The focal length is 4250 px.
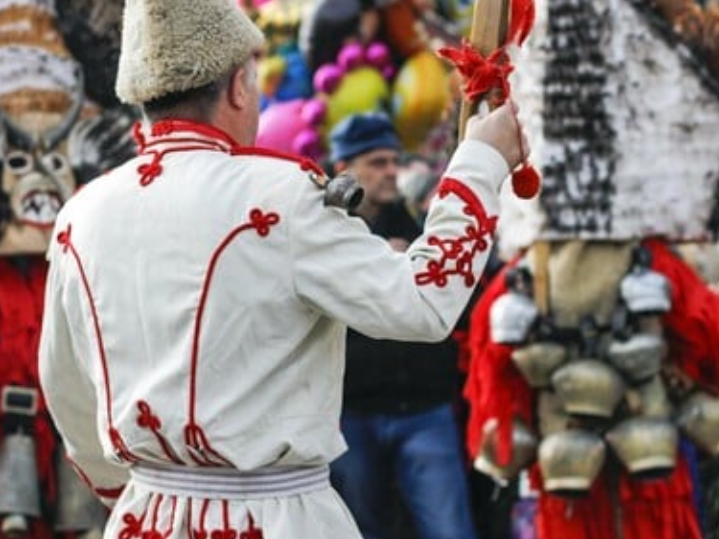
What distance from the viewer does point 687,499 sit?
41.7 ft

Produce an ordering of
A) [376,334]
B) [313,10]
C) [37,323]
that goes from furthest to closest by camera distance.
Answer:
[313,10]
[37,323]
[376,334]

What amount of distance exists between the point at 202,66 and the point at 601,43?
515cm

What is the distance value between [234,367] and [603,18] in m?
5.40

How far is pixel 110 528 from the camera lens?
7.81 m

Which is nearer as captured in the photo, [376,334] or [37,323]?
[376,334]

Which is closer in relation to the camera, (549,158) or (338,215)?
(338,215)

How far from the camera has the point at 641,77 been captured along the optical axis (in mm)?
12761

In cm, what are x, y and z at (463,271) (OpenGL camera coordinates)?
(18, 0, -751)

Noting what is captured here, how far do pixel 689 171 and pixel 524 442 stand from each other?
955 mm

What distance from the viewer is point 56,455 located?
39.4ft

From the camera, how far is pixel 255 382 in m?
7.47

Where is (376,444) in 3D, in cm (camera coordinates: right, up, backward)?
(6, -58, -1402)

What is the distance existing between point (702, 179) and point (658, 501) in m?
1.01

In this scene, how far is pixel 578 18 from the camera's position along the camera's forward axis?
12707 mm

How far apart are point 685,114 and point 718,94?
13 centimetres

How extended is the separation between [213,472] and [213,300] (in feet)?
1.08

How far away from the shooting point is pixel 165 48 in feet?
25.2

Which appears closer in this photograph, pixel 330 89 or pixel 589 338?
pixel 589 338

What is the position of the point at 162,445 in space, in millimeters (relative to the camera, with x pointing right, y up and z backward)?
(-352, -315, -7572)

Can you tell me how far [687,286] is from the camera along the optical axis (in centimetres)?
1273

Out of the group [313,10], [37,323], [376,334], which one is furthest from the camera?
[313,10]

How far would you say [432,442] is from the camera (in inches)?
548
